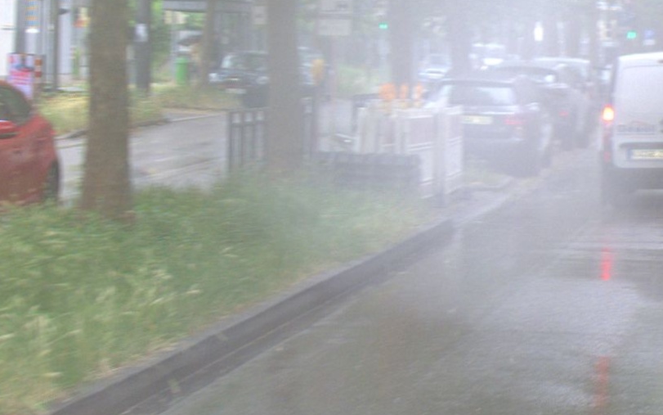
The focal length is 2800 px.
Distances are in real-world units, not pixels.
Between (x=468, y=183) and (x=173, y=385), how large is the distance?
19.2 m

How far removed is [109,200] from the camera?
19.2 m

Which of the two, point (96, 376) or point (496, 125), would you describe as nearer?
point (96, 376)

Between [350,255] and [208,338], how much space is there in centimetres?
581

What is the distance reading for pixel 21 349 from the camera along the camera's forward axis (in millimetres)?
10486

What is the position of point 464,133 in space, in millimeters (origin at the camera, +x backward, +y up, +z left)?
(-32625, 865, -1549)

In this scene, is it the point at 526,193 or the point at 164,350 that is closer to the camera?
the point at 164,350

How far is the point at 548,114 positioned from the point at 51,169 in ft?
50.7

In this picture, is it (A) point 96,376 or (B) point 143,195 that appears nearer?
(A) point 96,376

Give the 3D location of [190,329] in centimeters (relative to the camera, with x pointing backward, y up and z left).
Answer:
(-1488, -64, 75)

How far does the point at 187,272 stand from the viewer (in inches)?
637

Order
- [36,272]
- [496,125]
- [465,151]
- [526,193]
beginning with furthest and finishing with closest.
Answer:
[496,125] → [526,193] → [465,151] → [36,272]

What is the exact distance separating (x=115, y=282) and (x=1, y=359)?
9.16 feet

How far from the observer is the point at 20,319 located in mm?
12278

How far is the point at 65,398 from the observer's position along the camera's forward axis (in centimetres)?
1203

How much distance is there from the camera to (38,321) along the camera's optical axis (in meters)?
12.9

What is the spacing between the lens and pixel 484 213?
31.2 m

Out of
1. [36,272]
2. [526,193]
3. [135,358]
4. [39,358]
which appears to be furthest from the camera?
[526,193]

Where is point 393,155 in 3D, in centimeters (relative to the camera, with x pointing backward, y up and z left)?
(-3022, 55, -67)

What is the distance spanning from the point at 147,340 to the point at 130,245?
2.93 metres

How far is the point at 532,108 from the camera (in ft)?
127

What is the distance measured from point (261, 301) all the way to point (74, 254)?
139cm

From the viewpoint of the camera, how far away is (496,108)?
127 feet
